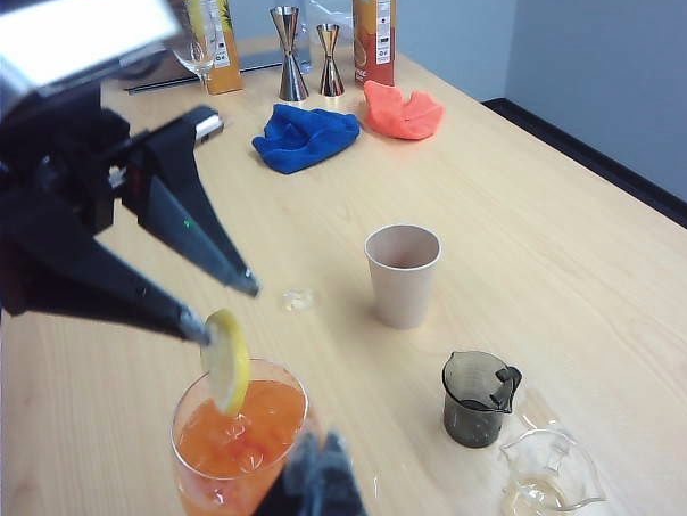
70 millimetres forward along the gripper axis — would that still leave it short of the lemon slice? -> Yes
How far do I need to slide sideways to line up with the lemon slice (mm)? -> 64 millimetres to the left
